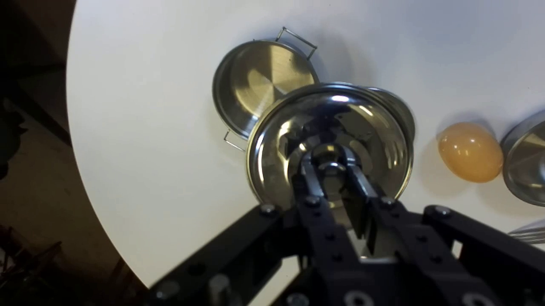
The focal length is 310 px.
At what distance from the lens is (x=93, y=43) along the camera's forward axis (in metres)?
0.341

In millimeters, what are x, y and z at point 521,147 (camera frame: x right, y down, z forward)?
(209, -5, 265)

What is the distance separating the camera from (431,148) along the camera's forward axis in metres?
0.308

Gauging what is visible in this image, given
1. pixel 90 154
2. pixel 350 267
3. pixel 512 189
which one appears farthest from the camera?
pixel 90 154

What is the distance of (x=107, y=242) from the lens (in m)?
1.793

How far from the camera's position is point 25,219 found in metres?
1.852

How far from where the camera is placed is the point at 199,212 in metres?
0.434

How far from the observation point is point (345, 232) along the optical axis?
10.1 centimetres

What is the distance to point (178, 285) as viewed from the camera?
8.3 centimetres

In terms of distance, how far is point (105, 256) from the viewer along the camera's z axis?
1875mm

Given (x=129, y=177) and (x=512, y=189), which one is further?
(x=129, y=177)

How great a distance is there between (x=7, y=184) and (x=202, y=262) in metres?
2.195

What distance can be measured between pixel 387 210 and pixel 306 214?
33 millimetres

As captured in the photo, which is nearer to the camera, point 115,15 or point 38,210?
point 115,15

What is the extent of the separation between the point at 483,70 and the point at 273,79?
0.183m

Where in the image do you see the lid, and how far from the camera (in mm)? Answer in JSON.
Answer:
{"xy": [327, 110], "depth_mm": 183}

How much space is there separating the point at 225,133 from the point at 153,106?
0.089 meters

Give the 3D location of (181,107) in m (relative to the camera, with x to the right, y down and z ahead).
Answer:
(-0.105, -0.053, 0.356)
